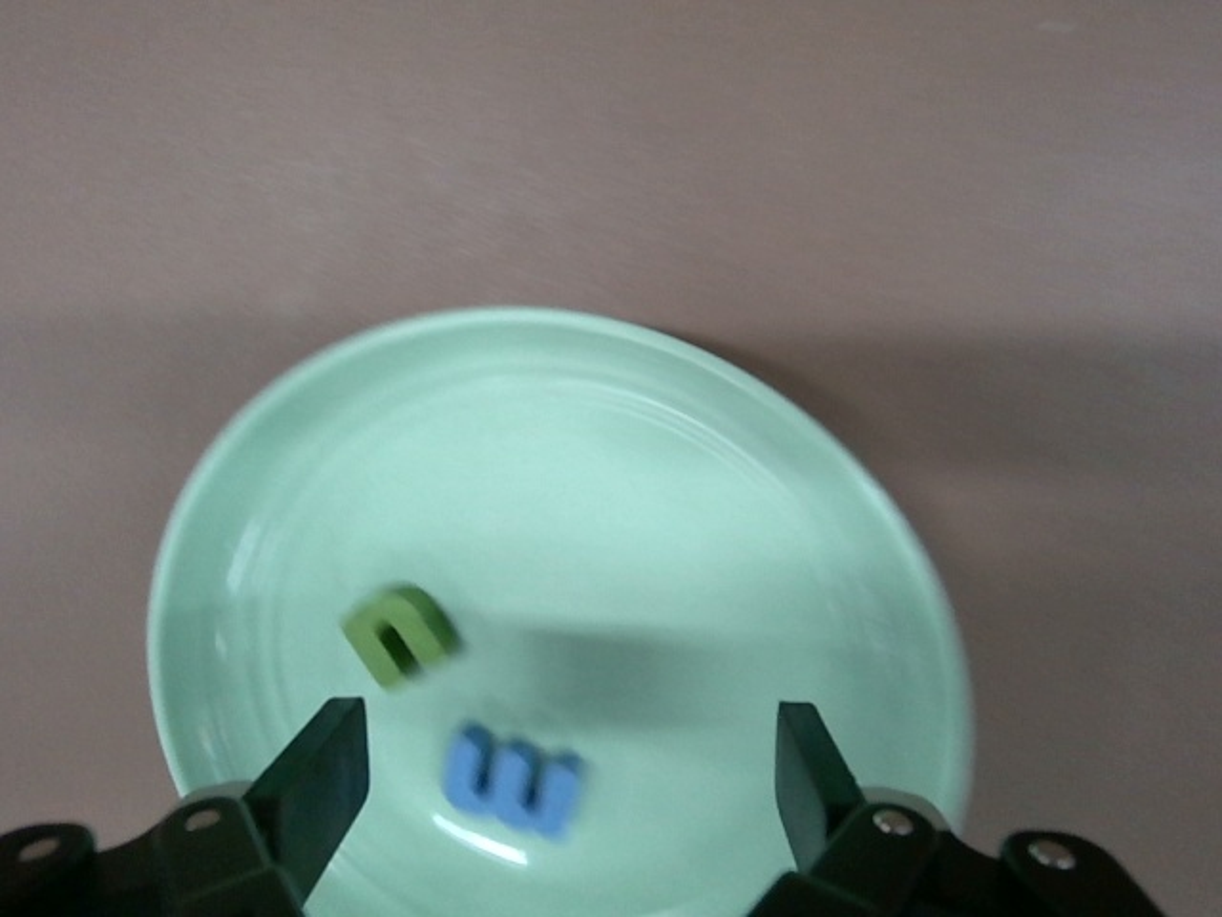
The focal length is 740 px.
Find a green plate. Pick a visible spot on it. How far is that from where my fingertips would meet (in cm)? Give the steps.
Where the fingertips would meet: pixel (570, 746), depth ≈ 16.4 cm
Green plate: pixel (655, 553), depth ≈ 18.6 cm
Ahead = object depth - fingertip depth = 18.6 - 16.4 = 2.2 cm
Right of the fingertips ≈ 2.0 cm
Down from the fingertips ≈ -4.1 cm
Distance = √(ahead² + right² + down²) = √(2.2² + 2.0² + (-4.1)²) = 5.1 cm
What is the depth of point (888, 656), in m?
0.173
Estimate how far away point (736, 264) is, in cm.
17.3
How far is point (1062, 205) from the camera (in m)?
0.161
